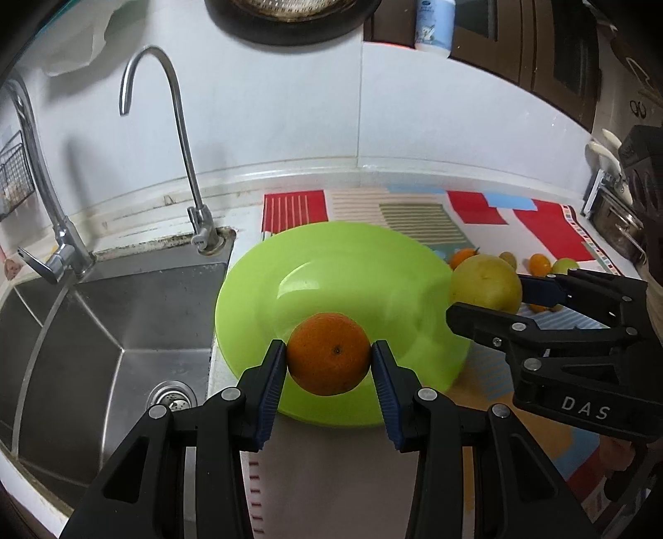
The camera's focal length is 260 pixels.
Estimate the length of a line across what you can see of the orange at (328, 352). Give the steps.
Actual size: about 3.9 cm
Opposite edges: (328, 312), (328, 396)
Apparent size = 396 - 312 = 84 px
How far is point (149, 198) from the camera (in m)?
0.328
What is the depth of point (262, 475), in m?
0.116
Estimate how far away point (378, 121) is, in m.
0.318
